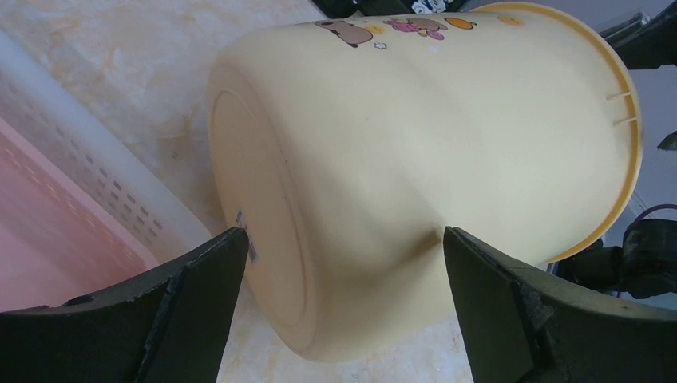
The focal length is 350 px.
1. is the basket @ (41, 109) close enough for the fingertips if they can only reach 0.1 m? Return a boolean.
False
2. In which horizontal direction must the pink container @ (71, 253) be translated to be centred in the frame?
right
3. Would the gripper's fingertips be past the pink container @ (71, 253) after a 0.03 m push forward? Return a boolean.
False
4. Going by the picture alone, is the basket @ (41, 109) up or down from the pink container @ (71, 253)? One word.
up
